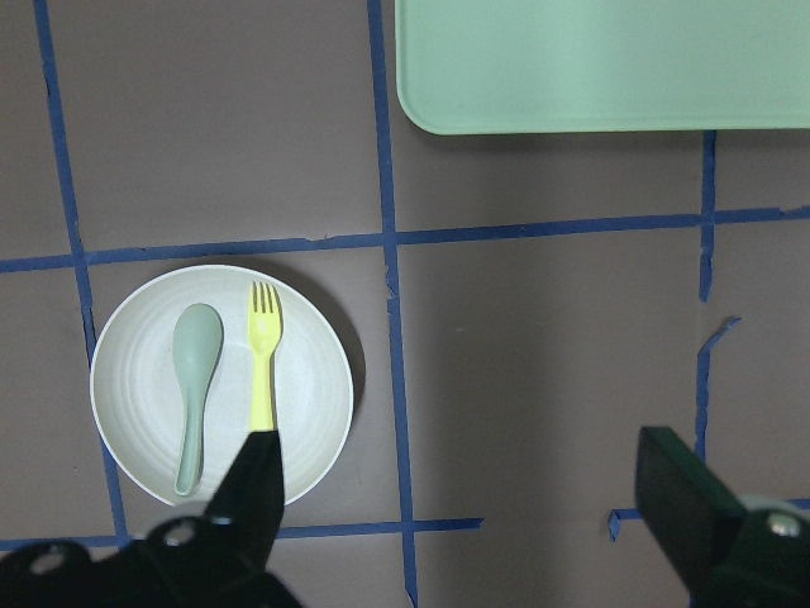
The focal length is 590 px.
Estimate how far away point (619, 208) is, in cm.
44.2
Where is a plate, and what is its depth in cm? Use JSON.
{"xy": [136, 398], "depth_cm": 46.6}
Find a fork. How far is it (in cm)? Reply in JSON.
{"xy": [262, 303], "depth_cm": 44.9}
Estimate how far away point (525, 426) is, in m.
0.474
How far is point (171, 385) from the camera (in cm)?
47.1
